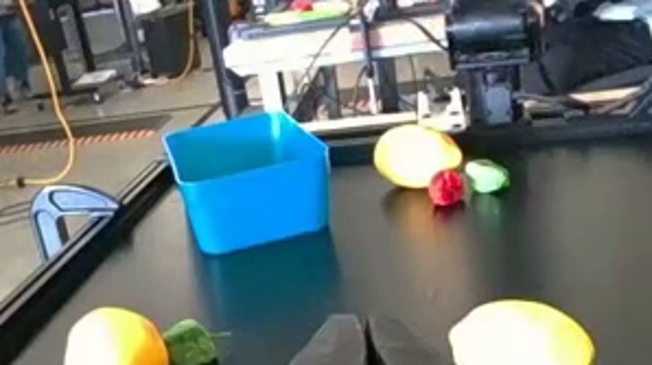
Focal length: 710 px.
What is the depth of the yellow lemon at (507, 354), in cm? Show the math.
Physical span ≈ 6.1 cm
Edges: (456, 354), (591, 354)
Apparent span = 591 - 456 = 135 px
Depth = focal length * physical span / apparent span = 710 * 6.1 / 135 = 32.1 cm
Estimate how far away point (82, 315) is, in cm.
50.7
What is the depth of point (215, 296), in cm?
49.3
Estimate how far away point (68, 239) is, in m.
0.668
